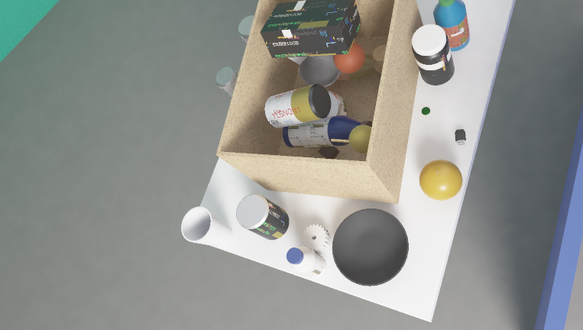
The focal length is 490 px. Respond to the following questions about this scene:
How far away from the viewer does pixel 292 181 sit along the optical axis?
3.215 ft

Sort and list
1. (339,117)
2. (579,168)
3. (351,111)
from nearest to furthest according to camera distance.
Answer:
(579,168)
(339,117)
(351,111)

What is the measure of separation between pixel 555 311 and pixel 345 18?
23.05 inches

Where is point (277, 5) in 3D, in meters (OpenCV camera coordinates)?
(-0.028, -0.329, 0.998)

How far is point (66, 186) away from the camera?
2.58 m

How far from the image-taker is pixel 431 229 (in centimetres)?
92.5

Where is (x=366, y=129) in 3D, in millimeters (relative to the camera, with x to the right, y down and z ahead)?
(131, -62, 851)

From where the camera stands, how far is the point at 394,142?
2.989ft

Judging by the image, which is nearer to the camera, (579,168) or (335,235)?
(579,168)

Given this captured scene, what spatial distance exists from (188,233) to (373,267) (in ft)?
1.29

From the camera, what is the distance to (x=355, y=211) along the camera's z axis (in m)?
1.00

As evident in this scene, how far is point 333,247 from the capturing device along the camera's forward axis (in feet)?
3.12

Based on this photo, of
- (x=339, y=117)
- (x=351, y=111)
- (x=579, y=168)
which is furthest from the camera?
(x=351, y=111)

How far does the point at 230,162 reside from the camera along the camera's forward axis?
94.3 cm

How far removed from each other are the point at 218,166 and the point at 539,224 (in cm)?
109.1

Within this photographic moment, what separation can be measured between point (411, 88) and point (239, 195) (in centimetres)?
45.1

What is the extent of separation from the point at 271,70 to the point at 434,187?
1.420 feet

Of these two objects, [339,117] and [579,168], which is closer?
[579,168]

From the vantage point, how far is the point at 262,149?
1.05 metres

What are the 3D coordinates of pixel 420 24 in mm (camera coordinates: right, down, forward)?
(276, -300, 1037)

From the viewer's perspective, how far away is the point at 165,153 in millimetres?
2374

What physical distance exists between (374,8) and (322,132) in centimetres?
31.0

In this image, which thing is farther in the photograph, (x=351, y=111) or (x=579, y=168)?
(x=351, y=111)
